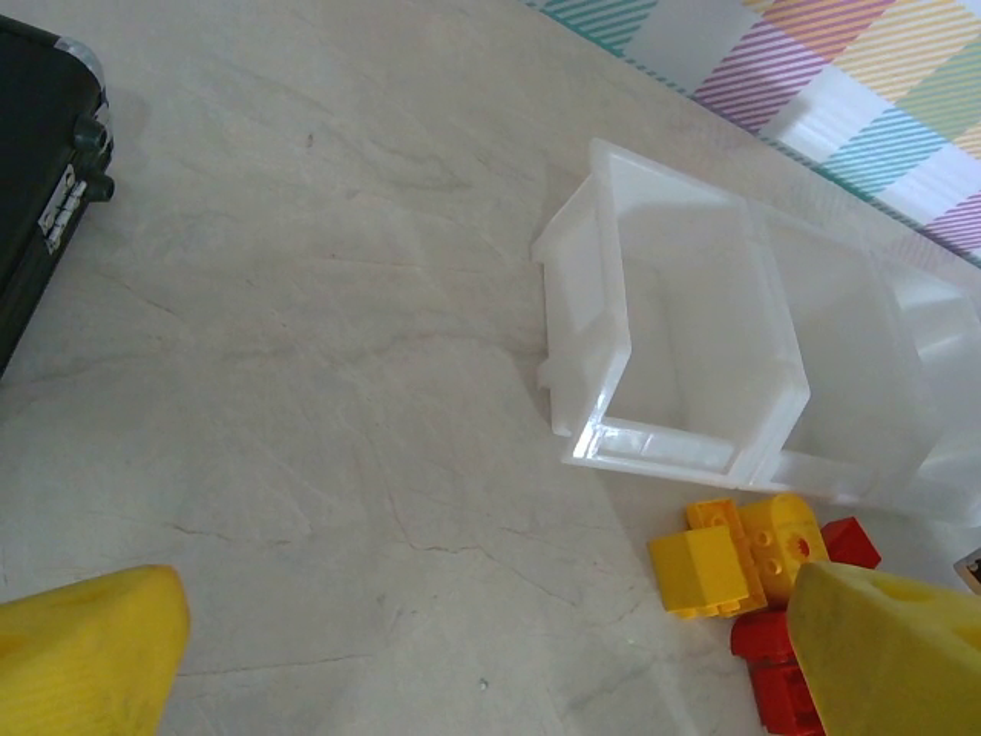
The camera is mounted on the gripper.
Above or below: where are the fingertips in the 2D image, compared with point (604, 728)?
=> above
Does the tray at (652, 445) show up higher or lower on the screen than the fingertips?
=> higher
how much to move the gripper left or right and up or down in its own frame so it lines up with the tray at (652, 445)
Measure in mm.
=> right by 89 millimeters, down by 102 millimeters
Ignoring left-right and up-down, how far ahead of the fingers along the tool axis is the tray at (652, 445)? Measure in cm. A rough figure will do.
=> ~20 centimeters
